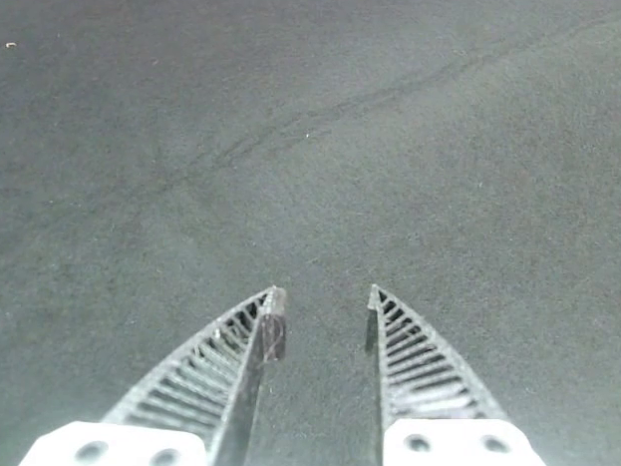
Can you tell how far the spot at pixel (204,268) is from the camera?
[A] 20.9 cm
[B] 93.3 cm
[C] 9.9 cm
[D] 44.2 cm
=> A
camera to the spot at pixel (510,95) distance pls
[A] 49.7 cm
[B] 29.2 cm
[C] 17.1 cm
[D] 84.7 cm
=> B
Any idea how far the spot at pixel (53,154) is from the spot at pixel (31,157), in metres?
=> 0.011 m
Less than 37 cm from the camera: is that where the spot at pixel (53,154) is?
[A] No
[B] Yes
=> B
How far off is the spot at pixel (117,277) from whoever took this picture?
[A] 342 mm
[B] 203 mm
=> B
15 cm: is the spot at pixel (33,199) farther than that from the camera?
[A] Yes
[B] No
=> A
